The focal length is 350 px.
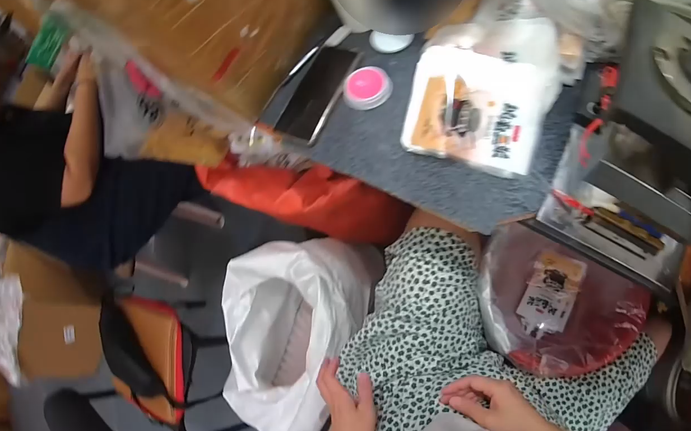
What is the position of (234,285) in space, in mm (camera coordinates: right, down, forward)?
(-225, 140, 662)

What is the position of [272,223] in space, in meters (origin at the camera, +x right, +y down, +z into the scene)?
(-0.266, 0.029, 1.229)

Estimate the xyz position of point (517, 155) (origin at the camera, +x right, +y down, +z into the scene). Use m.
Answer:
(0.198, -0.071, 0.363)

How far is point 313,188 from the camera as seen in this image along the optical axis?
0.646m

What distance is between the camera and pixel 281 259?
2.075 feet

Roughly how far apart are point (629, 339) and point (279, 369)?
79.4 cm

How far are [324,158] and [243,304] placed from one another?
398 mm

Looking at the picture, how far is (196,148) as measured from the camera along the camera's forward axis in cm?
52.4

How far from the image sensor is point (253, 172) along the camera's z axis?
0.665 metres

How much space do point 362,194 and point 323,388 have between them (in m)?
0.396

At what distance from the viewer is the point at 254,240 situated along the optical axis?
4.128ft

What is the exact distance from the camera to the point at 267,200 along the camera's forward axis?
66.4cm

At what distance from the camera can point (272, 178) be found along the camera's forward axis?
65.3 cm

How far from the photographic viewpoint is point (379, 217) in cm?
87.9

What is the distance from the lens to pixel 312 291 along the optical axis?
62.4 cm
